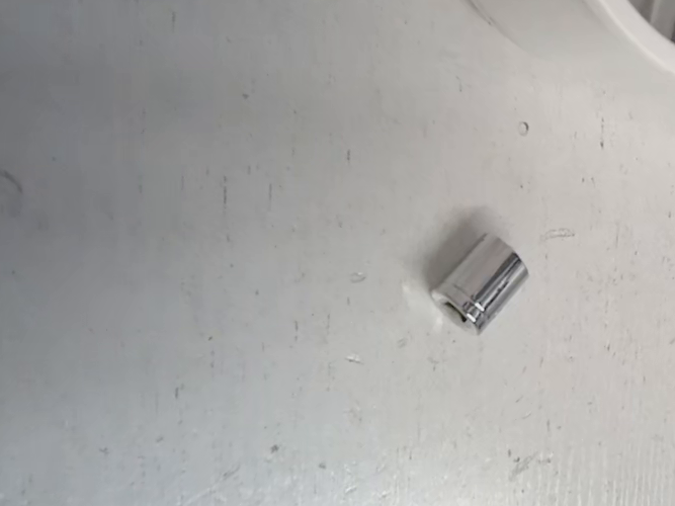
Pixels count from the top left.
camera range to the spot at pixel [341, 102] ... 18 cm
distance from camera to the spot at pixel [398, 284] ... 19 cm
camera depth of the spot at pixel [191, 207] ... 17 cm
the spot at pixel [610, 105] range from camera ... 21 cm
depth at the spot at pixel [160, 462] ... 18 cm
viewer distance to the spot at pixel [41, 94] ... 16 cm
